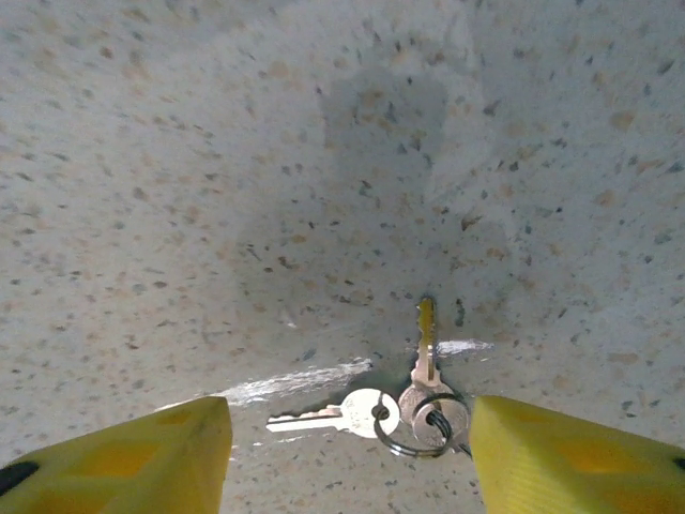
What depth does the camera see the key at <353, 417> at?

12.1 centimetres

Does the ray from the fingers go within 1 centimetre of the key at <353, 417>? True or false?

false

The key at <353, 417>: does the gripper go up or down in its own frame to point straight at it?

down

